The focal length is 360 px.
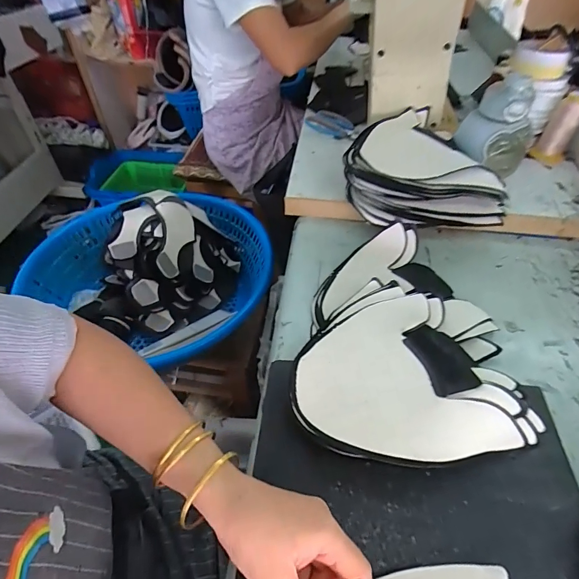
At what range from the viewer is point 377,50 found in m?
0.624

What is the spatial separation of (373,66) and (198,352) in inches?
25.02

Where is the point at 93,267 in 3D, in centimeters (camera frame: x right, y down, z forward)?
(-50.7, -5.7, 94.3)

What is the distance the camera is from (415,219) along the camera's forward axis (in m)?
0.562

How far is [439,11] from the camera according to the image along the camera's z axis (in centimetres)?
57.6

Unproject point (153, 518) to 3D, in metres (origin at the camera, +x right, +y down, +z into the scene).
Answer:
(-0.144, 0.241, 0.385)

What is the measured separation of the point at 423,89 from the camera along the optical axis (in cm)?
64.3

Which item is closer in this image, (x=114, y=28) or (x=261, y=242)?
(x=261, y=242)

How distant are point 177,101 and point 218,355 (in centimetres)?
114.4

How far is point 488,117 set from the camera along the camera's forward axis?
58.8 centimetres

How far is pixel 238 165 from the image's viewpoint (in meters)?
1.097

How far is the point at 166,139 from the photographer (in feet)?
6.835

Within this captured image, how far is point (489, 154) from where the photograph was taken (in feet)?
1.978

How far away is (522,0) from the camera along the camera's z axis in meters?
1.390

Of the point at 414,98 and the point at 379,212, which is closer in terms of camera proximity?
the point at 379,212

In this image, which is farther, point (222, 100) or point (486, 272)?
point (222, 100)

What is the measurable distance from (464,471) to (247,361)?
50.4cm

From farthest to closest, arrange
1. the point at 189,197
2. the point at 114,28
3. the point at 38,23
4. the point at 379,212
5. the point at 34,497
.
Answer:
the point at 114,28 → the point at 38,23 → the point at 189,197 → the point at 379,212 → the point at 34,497

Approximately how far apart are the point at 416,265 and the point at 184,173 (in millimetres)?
874

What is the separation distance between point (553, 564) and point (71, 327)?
44.0cm

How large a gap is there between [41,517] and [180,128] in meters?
2.056

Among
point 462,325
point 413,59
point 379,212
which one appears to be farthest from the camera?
point 413,59

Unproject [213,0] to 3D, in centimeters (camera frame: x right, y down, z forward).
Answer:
(-19.4, -73.3, 92.6)
